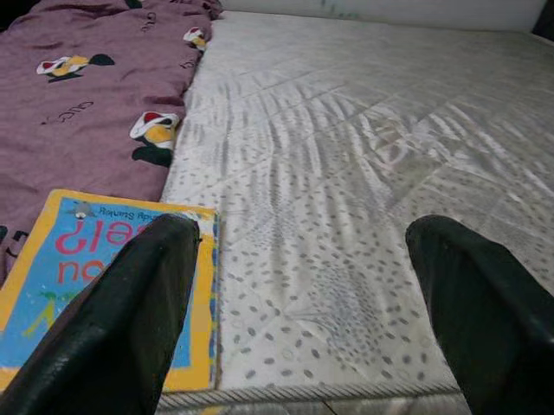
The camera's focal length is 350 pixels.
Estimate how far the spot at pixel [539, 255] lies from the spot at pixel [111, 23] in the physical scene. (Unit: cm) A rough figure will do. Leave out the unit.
102
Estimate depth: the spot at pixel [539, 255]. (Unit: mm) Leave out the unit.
409
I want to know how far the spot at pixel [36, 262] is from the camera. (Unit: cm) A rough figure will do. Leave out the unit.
30
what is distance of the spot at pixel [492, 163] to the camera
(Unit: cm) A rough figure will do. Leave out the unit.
57
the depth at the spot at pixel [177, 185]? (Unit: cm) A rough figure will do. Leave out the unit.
46
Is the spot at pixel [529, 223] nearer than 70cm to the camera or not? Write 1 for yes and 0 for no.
1
